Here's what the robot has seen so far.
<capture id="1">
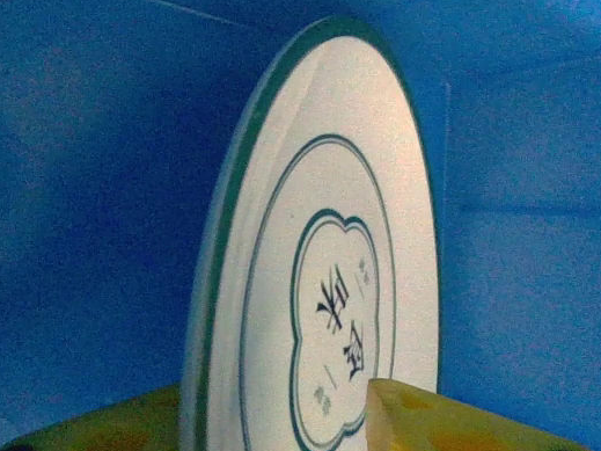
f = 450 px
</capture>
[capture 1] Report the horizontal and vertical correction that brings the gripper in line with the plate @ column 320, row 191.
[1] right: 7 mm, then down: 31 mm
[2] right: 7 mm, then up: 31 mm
[2] right: 7 mm, then up: 31 mm
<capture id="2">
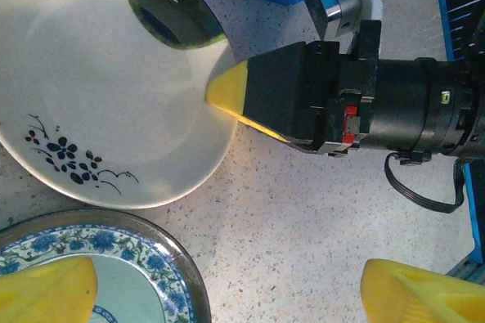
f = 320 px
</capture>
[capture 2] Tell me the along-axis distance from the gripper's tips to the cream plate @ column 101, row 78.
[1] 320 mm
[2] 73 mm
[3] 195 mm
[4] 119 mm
[4] 119 mm
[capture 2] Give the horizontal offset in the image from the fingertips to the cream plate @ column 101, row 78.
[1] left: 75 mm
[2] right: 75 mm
[1] left: 75 mm
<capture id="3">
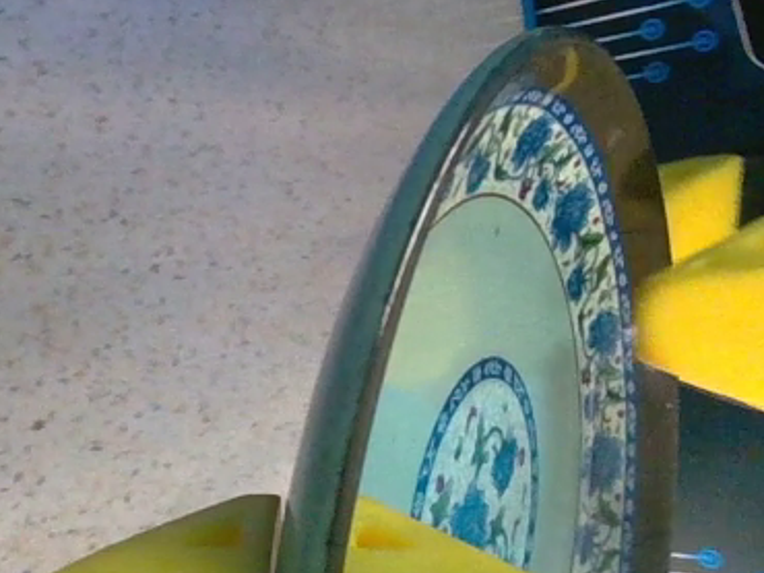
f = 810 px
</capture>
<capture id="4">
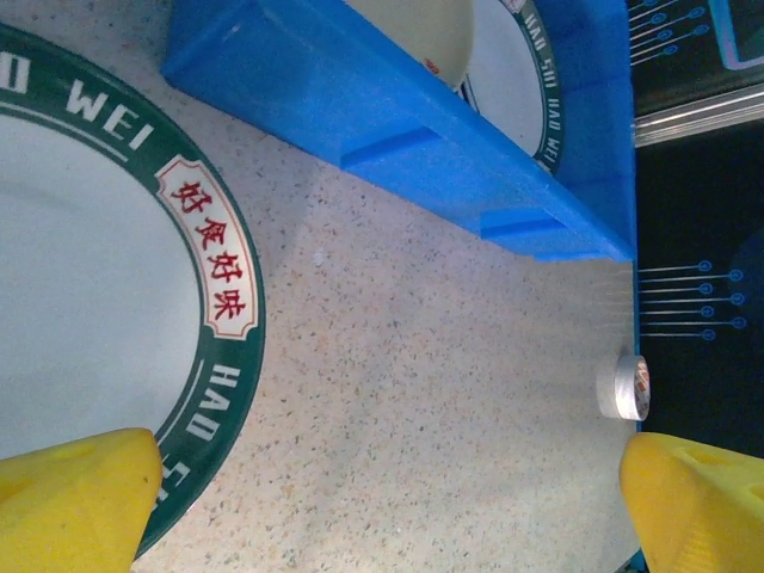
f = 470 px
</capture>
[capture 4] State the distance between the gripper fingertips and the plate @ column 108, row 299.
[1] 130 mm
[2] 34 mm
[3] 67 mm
[1] 130 mm
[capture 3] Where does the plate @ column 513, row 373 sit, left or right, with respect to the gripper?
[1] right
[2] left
[1] right
